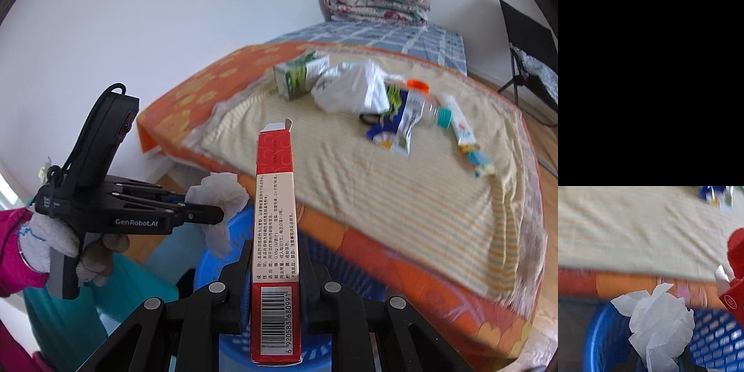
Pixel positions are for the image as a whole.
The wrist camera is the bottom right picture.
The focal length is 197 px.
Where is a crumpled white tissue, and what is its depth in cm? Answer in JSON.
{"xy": [657, 332], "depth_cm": 9.7}
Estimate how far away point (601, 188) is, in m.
0.196
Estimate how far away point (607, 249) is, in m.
0.172
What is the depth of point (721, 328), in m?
0.328
